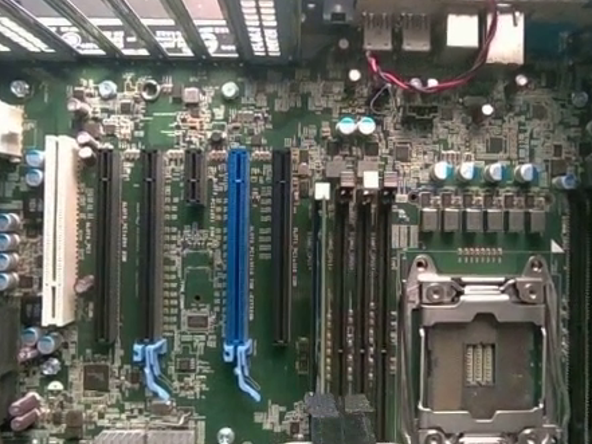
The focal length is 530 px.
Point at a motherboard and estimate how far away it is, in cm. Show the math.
Position in the image: (231, 243)
Edges: (2, 296), (573, 271)
Apparent size = √((573 − 2)² + (296 − 271)²) = 572 px
Real size ≈ 27.8 cm
Distance = focal length × real size / apparent size = 530 × 27.8 / 572 = 25.8 cm
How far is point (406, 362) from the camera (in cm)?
25.3
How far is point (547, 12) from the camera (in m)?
0.236
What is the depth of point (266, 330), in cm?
25.4
